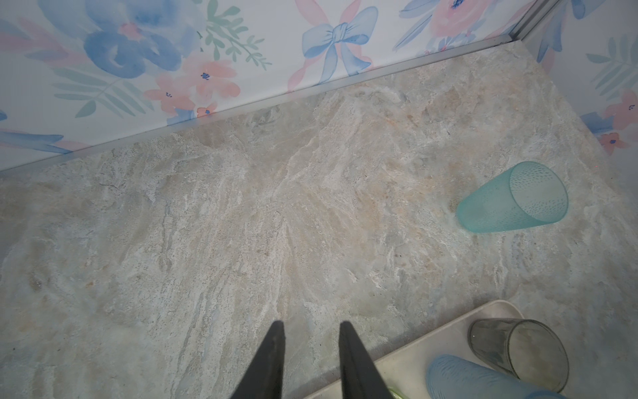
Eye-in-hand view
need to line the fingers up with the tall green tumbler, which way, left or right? right
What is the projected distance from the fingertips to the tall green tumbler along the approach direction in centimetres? 19.3
